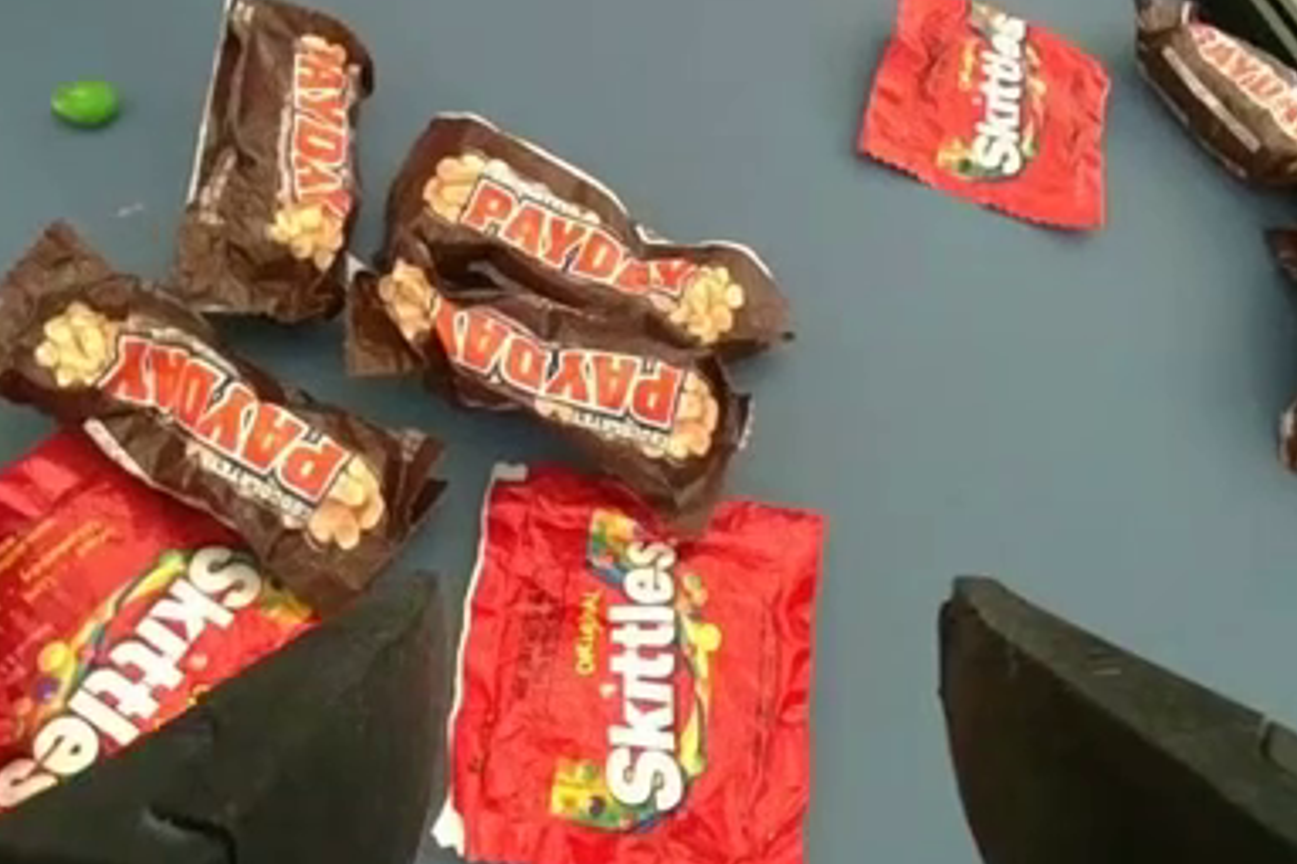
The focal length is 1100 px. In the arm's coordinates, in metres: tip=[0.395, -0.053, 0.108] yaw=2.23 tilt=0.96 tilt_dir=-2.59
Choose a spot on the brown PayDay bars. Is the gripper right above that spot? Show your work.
Brown PayDay bars: pixel (543, 320)
Going straight down, the gripper lands at: (564, 859)
Gap right in the picture ≈ -0.010 m
Gap up in the picture ≈ 0.103 m
Picture right, in the arm's axes = (cos(yaw), sin(yaw)) = (cos(2.23), sin(2.23)) = (-0.612, 0.790)
Picture up, in the arm's axes = (-sin(yaw), cos(yaw)) = (-0.790, -0.612)
Move = gap right * picture right + gap up * picture up = -0.010 * (-0.612, 0.790) + 0.103 * (-0.790, -0.612) = (-0.075, -0.071) m
Goal = tip + move = (0.395, -0.053) + (-0.075, -0.071) = (0.320, -0.124) m
Length of the move = sqrt((-0.075)^2 + (-0.071)^2) = 0.103 m
Lined up (within 0.02 m)? 0.103 >= 0.02, so no
